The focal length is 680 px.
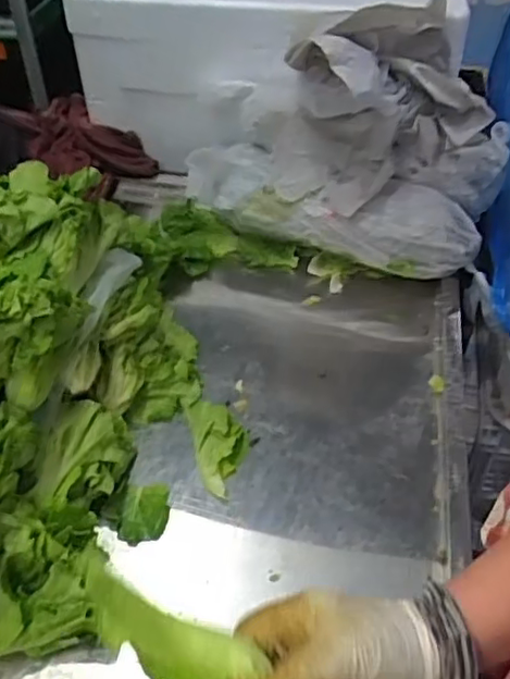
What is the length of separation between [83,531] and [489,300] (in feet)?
1.667

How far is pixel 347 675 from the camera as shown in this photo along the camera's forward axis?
0.329m

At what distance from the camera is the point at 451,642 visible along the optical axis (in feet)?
1.146

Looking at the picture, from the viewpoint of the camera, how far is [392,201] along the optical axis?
2.385ft

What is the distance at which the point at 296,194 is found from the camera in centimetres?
75.0

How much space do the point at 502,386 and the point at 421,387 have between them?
0.241 m

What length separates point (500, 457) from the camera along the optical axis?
908 millimetres

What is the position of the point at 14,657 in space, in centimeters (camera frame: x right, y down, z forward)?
(-17.5, 23.2, 50.5)

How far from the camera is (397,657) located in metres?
0.339

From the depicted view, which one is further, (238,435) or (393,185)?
(393,185)

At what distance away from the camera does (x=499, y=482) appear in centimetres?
94.6

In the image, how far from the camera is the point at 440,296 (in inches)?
30.10

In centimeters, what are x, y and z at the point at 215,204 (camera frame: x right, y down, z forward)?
(-4.5, -15.7, 79.4)

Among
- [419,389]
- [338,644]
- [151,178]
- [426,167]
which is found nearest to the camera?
[338,644]

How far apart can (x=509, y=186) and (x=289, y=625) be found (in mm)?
663

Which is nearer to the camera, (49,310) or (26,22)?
(49,310)

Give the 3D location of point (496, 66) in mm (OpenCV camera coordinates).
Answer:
(370, -418, 1028)

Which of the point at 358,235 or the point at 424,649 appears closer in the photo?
the point at 424,649

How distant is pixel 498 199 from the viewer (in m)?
0.829

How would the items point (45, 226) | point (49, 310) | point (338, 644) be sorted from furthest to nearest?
1. point (45, 226)
2. point (49, 310)
3. point (338, 644)

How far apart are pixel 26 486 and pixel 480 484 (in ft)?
2.175

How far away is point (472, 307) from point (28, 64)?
62.6 cm

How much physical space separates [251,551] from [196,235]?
0.406 metres
